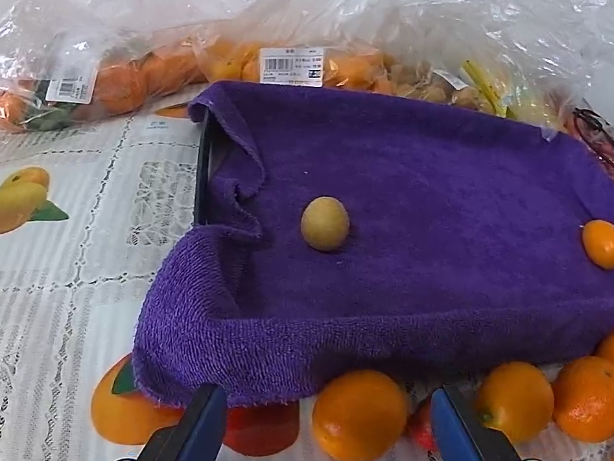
Drawing a vertical divider line midway between the smaller orange fruit at pixel (603, 240) and the small olive-brown round fruit at pixel (323, 223), which side of it is the small olive-brown round fruit at pixel (323, 223) on, right or left? Left
Packing a shelf left to right in the order shown in the photo, does the smaller orange fruit at pixel (603, 240) go in before or after the small olive-brown round fruit at pixel (323, 223)? After
